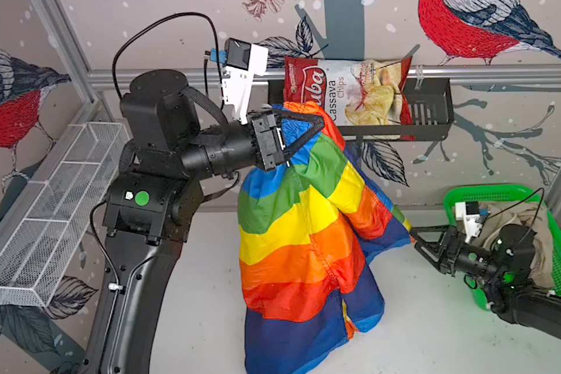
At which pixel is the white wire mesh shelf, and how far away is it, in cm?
(28, 269), 71.2 cm
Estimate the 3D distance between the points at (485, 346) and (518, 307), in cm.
29.4
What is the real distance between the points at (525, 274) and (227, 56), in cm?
60.7
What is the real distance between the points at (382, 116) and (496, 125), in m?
0.386
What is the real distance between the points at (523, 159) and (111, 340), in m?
1.127
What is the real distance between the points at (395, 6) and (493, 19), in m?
0.215
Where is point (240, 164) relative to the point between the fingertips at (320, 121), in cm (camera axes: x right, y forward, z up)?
-9.5, -4.3, -6.5
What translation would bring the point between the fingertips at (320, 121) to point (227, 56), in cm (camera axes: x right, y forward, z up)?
-10.4, -7.2, 5.4
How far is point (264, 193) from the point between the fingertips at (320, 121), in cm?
13.8
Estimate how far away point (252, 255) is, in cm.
71.7
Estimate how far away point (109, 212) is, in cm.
43.3
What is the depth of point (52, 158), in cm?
84.5
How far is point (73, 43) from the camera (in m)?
0.896
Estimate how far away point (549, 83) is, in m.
1.006
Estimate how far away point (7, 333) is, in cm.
73.9
